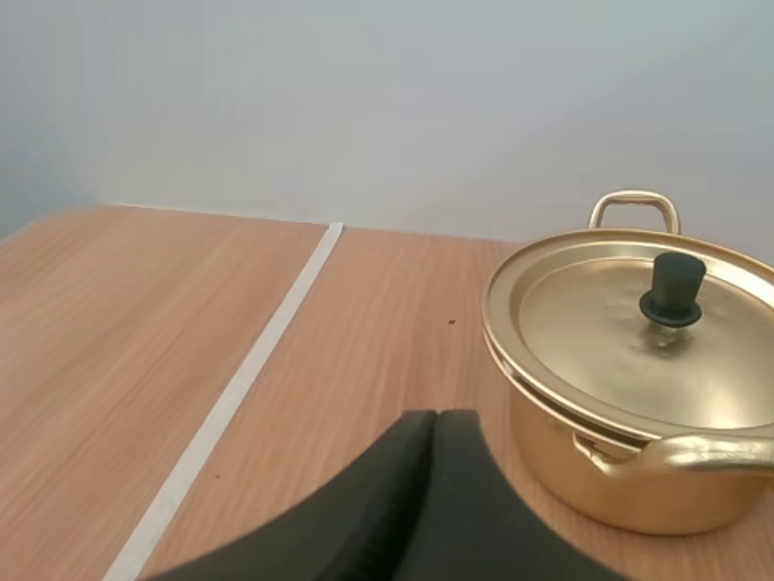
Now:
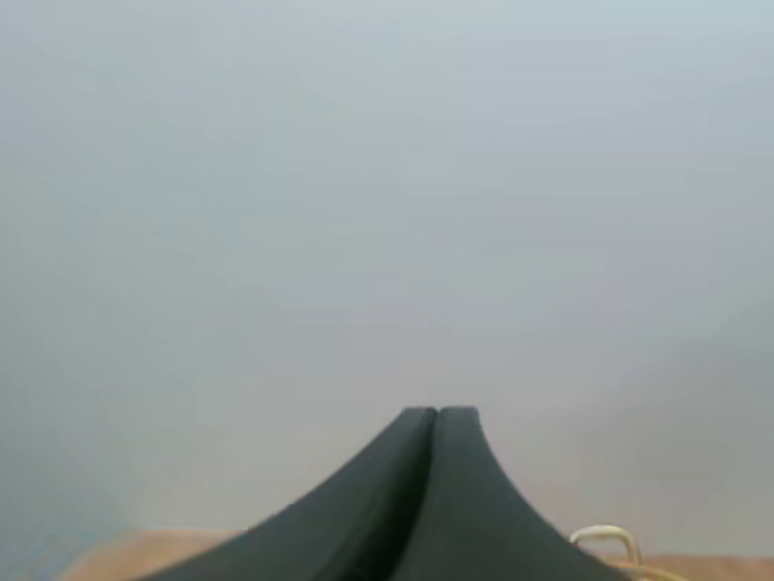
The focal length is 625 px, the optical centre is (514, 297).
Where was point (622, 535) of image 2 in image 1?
[659, 201]
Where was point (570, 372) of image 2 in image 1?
[610, 21]
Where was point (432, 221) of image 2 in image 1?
out of view
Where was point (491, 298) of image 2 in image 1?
out of view
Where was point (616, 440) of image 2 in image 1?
[656, 118]
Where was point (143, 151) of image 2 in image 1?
out of view
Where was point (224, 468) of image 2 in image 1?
[185, 133]
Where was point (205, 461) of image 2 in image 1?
[161, 124]
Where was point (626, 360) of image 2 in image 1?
[683, 8]
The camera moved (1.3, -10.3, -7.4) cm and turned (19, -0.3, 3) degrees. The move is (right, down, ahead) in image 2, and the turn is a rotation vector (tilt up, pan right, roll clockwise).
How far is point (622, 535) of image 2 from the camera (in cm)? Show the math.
Match in image 1: (659, 201)
Lens distortion: small
Without the rotation = (659, 201) rotated by (-19, 0.3, -3) degrees = (663, 402)
Shift in y = 402 - 535 = -133 px
Pixels from centre = 402 - 297 = 105 px
Depth = (focal length * move down - pixels from centre * move ahead) / shift = (625 * (-10.3) - 105 * (-7.4)) / (-133) = (-6437.5 - (-777)) / (-133) = -5660.5 / (-133) = 42.6 cm
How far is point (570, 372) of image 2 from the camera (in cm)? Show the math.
Match in image 1: (610, 21)
Lens distortion: small
Without the rotation = (610, 21) rotated by (-19, 0.3, -3) degrees = (597, 240)
Shift in y = 240 - 372 = -132 px
Pixels from centre = 240 - 297 = -57 px
Depth = (focal length * move down - pixels from centre * move ahead) / shift = (625 * (-10.3) - (-57) * (-7.4)) / (-132) = (-6437.5 - 421.8) / (-132) = -6859.3 / (-132) = 52.0 cm
